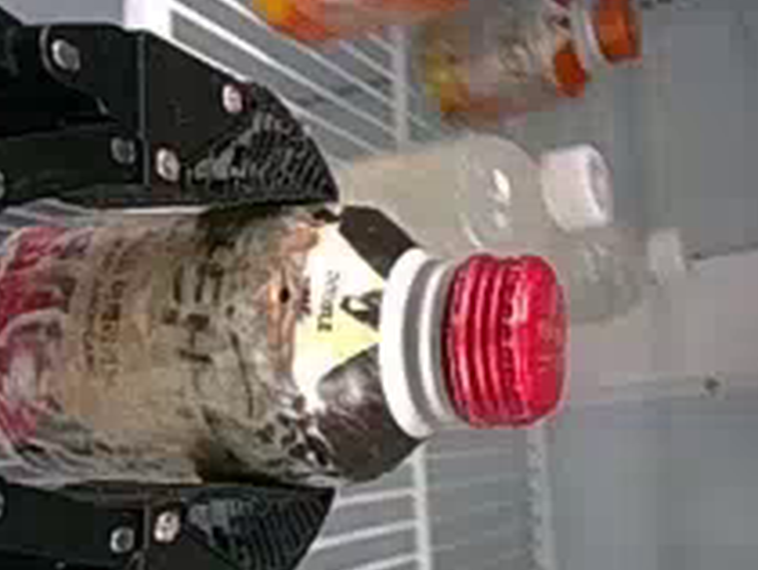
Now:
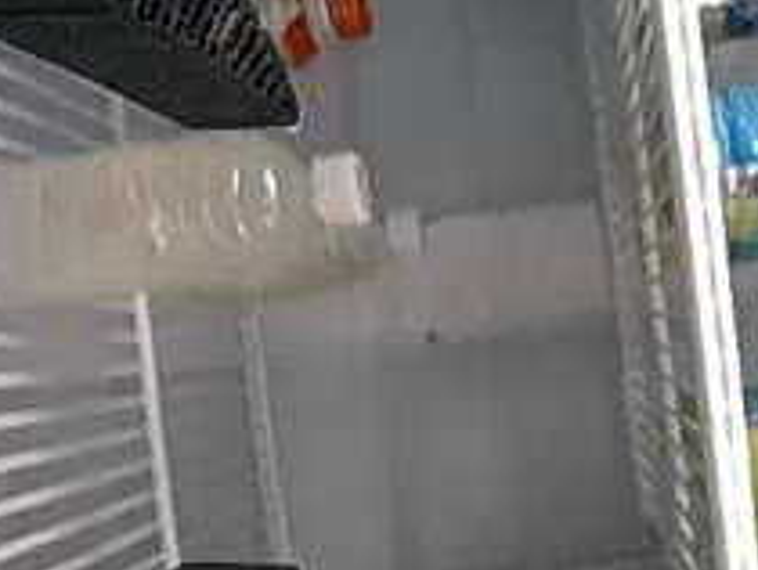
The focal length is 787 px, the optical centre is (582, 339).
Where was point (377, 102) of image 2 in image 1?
[657, 139]
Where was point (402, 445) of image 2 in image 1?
[676, 502]
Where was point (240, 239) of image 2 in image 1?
[469, 242]
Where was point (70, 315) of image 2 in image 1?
hidden
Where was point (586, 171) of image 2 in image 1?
out of view
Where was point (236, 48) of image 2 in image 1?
moved
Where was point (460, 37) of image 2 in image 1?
[744, 62]
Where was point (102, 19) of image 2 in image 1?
moved
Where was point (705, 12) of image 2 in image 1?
out of view
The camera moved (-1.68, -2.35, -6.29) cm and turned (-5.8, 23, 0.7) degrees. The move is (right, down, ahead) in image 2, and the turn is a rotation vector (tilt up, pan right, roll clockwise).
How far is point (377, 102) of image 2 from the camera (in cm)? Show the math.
In image 1: (657, 139)
Lens distortion: small
With the camera's turn undone = (657, 139) rotated by (5.8, -23, -0.7) degrees = (327, 40)
Shift in y = 40 - 102 = -62 px
Pixels from centre = 40 - 339 = -299 px
Depth = (focal length × move down - pixels from centre × move ahead) / shift = (787 × (-2.35) - (-299) × (-6.29)) / (-62) = (-1849.45 - 1880.71) / (-62) = -3730.16 / (-62) = 60.2 cm
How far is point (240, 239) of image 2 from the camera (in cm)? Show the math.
In image 1: (469, 242)
Lens distortion: small
With the camera's turn undone = (469, 242) rotated by (5.8, -23, -0.7) degrees = (97, 140)
Shift in x = 97 - 240 = -143 px
Pixels from centre = 97 - 582 = -485 px
Depth = (focal length × move right - pixels from centre × move ahead) / shift = (787 × (-1.68) - (-485) × (-6.29)) / (-143) = (-1322.16 - 3050.65) / (-143) = -4372.81 / (-143) = 30.6 cm
